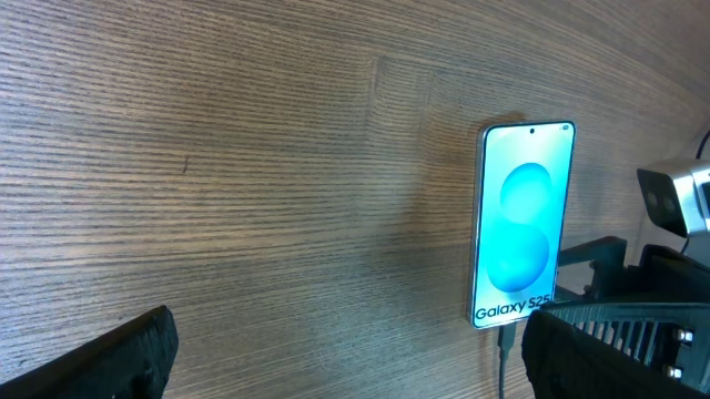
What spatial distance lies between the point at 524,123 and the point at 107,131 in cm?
22.7

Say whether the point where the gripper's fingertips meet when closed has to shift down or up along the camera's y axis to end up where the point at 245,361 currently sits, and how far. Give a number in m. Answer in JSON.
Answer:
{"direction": "down", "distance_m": 0.046}

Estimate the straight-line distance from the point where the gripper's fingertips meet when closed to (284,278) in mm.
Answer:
90

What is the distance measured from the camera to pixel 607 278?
263mm

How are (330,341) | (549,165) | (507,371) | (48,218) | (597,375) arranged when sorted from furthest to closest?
(507,371), (549,165), (330,341), (48,218), (597,375)

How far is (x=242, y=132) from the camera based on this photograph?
0.152 metres

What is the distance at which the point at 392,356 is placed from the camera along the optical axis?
0.761 feet

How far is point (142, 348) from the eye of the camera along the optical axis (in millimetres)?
79

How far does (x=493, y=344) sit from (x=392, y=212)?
167 millimetres

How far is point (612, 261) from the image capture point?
10.31 inches

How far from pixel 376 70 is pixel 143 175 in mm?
114

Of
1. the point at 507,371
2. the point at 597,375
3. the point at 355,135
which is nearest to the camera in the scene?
the point at 597,375

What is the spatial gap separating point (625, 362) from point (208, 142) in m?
0.146

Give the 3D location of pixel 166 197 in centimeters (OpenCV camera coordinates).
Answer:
(-7.5, -0.1, 14.3)

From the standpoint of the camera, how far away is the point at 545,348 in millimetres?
86

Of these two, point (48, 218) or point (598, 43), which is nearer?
point (48, 218)

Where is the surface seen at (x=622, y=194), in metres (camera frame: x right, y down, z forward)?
(0.262, -0.006, 0.349)

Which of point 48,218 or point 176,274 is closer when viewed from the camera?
point 48,218

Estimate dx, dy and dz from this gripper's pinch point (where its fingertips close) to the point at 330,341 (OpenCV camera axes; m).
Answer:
(-0.014, 0.046, 0.108)

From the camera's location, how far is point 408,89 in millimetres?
190

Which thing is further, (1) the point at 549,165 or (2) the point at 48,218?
(1) the point at 549,165

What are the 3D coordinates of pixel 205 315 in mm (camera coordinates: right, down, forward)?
(-68, 52, 162)

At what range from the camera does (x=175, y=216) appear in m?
0.146

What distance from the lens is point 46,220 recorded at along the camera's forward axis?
0.409 feet

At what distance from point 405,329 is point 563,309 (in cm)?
9.2

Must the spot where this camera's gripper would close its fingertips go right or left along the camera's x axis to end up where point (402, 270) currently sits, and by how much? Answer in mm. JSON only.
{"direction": "right", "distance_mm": 29}

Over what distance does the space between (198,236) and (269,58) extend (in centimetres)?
8.1
